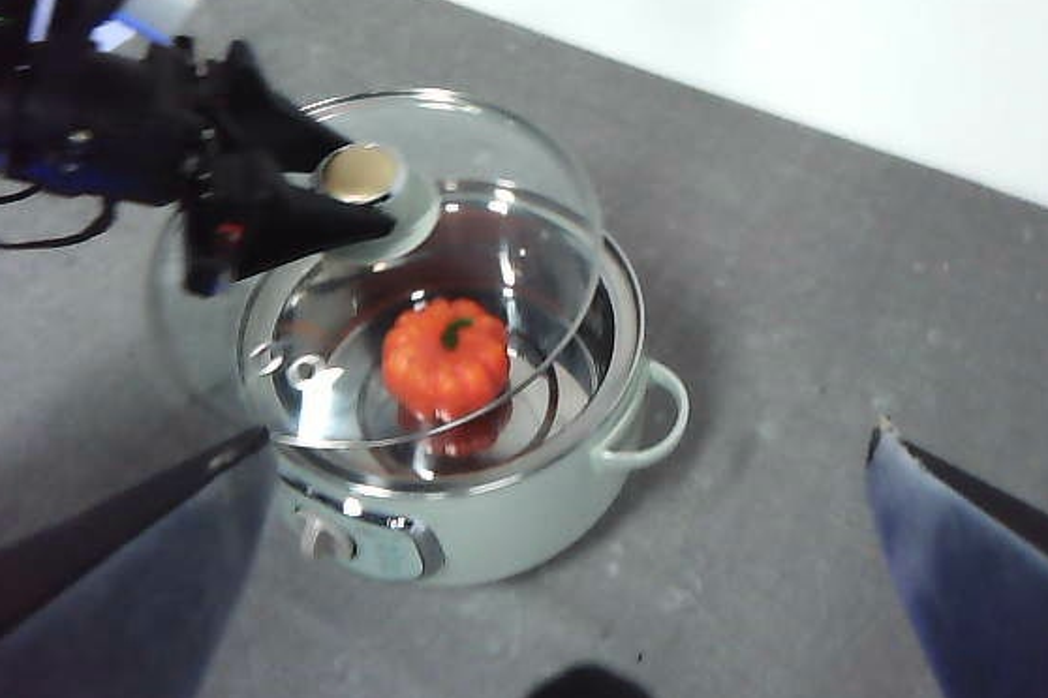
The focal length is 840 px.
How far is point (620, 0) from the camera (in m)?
0.849
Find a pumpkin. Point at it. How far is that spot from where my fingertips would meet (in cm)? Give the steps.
Where the fingertips would meet: at (573, 449), depth ~ 13.4 cm
Pumpkin: at (444, 359), depth ~ 51.7 cm
Forward = object depth - fingertip depth = 51.7 - 13.4 = 38.3 cm
Right of the fingertips ~ -8.0 cm
Down from the fingertips ~ 1.9 cm
Distance = sqrt(forward**2 + right**2 + down**2) = sqrt(38.3**2 + (-8.0)**2 + 1.9**2) = 39.2 cm
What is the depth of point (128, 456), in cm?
58.6
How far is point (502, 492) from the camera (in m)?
0.433
